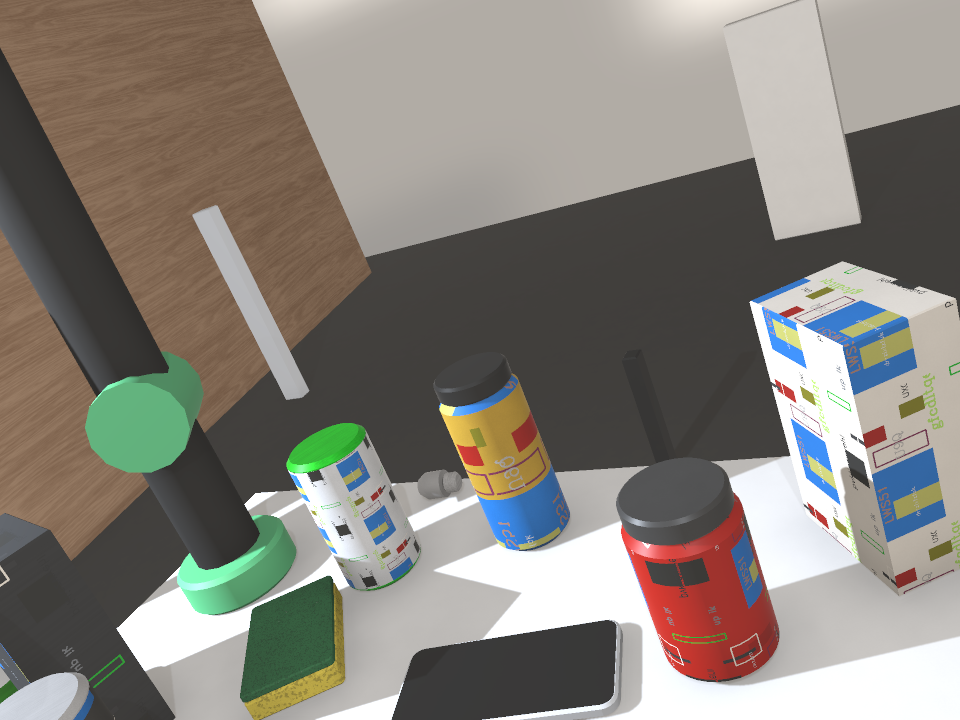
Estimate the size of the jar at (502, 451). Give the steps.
True span: about 15.1 cm
Edge pixels: (463, 359), (543, 545)
Apparent span = sqrt((543 - 463)^2 + (545 - 359)^2) = 202 px
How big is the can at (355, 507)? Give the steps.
True span: about 13.3 cm
Edge pixels: (318, 432), (393, 583)
Apparent span = sqrt((393 - 318)^2 + (583 - 432)^2) = 169 px
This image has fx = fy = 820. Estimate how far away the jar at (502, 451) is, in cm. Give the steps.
Depth = focal length * true span / apparent span = 820 * 15.1 / 202 = 61.3 cm
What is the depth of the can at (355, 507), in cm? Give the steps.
Depth = focal length * true span / apparent span = 820 * 13.3 / 169 = 64.5 cm
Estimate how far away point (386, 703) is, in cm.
53.4
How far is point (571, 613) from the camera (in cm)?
54.6
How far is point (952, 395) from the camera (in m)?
0.424
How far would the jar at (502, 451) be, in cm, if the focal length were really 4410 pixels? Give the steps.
Depth = focal length * true span / apparent span = 4410 * 15.1 / 202 = 329.7 cm
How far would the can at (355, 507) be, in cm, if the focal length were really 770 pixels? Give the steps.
Depth = focal length * true span / apparent span = 770 * 13.3 / 169 = 60.6 cm
